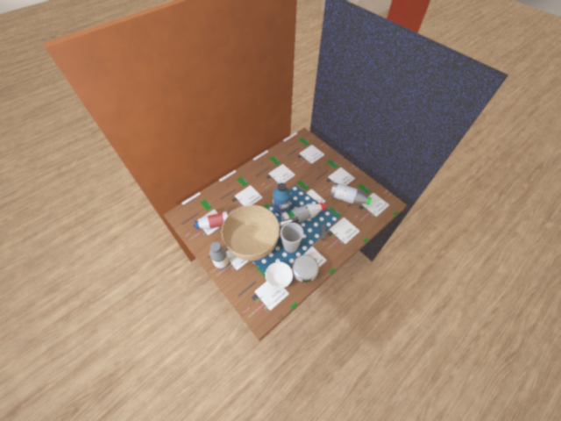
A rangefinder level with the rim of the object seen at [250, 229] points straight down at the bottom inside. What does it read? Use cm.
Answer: 8 cm
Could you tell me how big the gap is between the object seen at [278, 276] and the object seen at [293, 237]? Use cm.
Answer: 5 cm
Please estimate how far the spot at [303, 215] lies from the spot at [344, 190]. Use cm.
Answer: 19 cm
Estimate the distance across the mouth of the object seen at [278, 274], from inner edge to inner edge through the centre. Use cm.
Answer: 8 cm
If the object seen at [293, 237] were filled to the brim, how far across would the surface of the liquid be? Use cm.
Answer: 7 cm
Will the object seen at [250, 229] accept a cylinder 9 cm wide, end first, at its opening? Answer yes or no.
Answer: yes
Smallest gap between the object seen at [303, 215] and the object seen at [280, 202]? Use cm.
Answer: 1 cm
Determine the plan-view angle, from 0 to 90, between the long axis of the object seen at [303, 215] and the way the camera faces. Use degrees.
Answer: 66 deg
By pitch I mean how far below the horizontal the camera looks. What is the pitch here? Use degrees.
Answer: 58 deg
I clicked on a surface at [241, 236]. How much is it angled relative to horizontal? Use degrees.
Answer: 0 deg
